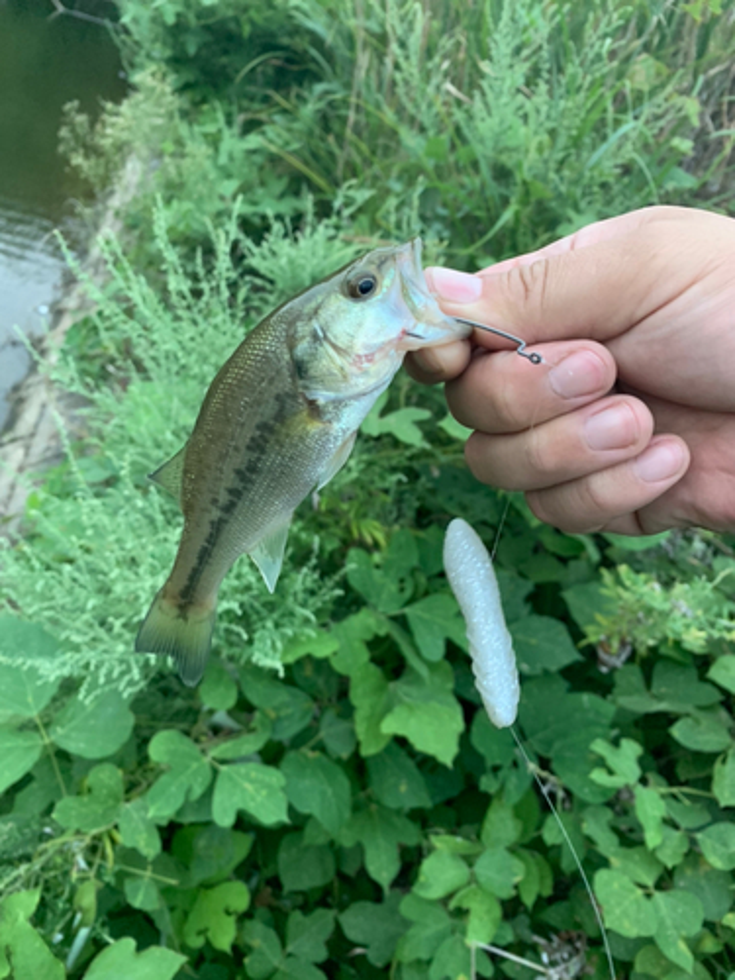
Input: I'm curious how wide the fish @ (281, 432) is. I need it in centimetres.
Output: 4.0
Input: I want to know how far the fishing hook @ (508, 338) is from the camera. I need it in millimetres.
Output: 222
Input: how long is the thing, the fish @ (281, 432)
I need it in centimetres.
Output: 12.9
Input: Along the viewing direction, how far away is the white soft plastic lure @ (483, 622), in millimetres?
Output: 220
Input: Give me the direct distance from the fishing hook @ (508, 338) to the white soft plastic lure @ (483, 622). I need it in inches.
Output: 3.2
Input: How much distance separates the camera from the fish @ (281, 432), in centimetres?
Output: 20.4
